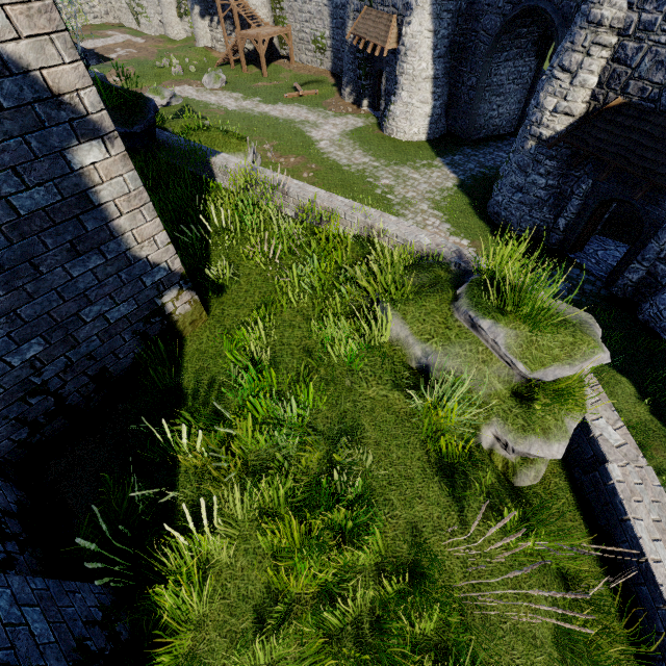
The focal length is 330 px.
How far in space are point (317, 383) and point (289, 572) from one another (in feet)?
7.20

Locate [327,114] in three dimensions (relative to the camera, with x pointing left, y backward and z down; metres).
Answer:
(0.45, -25.91, -16.96)

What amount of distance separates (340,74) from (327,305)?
35.0 m

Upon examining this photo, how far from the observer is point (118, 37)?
148 ft

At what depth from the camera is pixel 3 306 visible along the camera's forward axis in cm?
326

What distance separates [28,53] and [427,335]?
189 inches

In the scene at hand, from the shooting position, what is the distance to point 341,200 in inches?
316

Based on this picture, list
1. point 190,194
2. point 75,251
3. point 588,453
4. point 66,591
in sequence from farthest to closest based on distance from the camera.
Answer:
point 190,194 > point 588,453 > point 75,251 > point 66,591

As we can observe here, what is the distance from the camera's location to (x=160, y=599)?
3.06 m

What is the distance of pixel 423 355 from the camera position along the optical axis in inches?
181

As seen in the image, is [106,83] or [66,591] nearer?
[66,591]

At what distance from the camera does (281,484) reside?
12.0 feet

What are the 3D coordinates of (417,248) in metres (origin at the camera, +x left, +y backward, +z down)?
(-1.75, -6.88, -1.75)

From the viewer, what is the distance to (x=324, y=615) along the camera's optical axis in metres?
2.92

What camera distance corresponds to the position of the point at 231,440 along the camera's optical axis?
3.96 meters

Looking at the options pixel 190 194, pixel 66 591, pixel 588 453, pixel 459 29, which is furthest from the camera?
pixel 459 29

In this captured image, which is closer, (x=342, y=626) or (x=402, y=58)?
(x=342, y=626)

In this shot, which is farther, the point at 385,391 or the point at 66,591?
the point at 385,391

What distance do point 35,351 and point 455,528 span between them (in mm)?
4784

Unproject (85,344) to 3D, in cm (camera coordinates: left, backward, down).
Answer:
(302, -407, 15)

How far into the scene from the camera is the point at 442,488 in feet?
12.4

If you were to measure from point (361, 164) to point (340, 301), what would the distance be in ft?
57.1

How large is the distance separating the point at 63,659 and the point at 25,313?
3007mm
